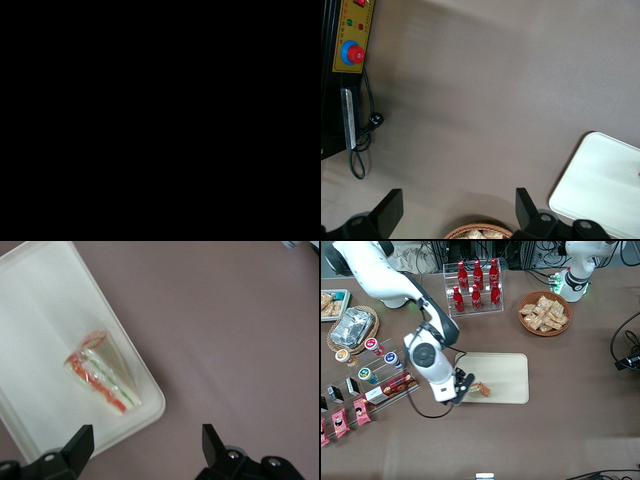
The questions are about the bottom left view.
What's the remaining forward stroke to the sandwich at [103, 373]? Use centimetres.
About 11.1cm
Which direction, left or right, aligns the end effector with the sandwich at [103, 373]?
Left
